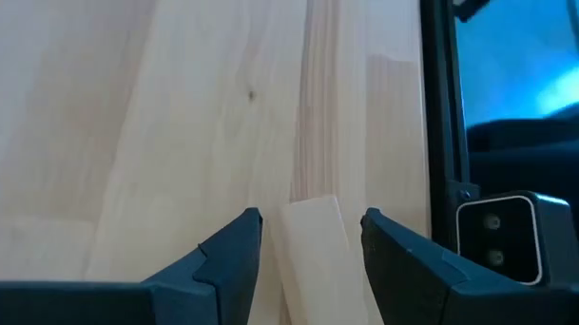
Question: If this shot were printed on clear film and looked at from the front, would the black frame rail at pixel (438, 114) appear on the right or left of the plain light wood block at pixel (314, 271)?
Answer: right

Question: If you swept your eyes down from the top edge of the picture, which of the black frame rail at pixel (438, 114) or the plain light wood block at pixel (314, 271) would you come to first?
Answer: the black frame rail

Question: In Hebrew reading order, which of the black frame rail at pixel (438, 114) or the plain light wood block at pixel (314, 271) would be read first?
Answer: the black frame rail

